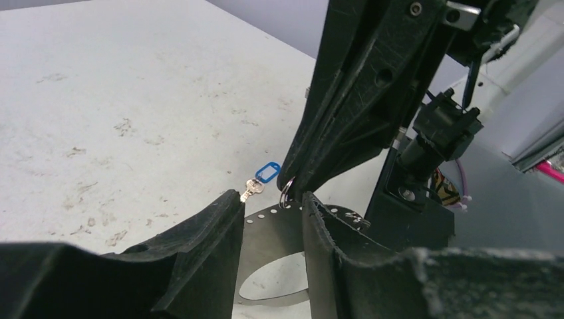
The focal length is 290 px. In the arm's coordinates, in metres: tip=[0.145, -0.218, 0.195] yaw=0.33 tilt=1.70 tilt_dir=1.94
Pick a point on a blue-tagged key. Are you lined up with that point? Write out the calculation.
Blue-tagged key: pixel (267, 173)
Going straight down, the gripper lands at: (214, 316)
Offset right in the image ≈ 0.041 m
Offset up in the image ≈ 0.197 m
Image right, in the arm's axes = (cos(yaw), sin(yaw)) = (cos(0.33), sin(0.33)) = (0.946, 0.324)
Image up, in the arm's axes = (-sin(yaw), cos(yaw)) = (-0.324, 0.946)
Move = offset right × image right + offset up × image up = 0.041 × (0.946, 0.324) + 0.197 × (-0.324, 0.946) = (-0.025, 0.200) m
New position = tip + move = (0.145, -0.218) + (-0.025, 0.200) = (0.120, -0.018) m
Length of the move = √((-0.025)² + 0.200²) = 0.202 m
Lined up (within 0.02 m)? 0.202 ≥ 0.02, so no
